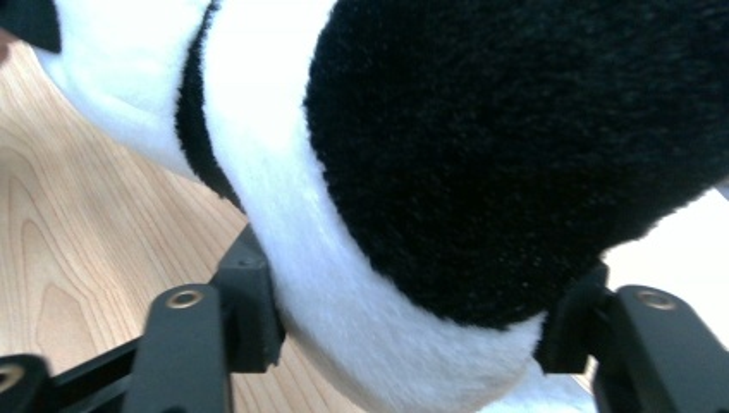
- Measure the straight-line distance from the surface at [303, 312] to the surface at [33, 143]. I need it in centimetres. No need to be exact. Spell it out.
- Thirty-three centimetres
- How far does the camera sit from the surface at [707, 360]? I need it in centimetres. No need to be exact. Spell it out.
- Five centimetres
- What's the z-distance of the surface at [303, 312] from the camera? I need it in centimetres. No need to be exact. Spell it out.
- Eight centimetres
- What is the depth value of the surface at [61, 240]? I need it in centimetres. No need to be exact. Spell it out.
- Twenty-three centimetres
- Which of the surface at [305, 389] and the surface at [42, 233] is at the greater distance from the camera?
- The surface at [42, 233]
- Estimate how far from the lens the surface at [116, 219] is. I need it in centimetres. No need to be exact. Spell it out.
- Twenty-four centimetres
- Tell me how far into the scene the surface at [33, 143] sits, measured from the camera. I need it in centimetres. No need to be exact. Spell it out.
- Twenty-nine centimetres
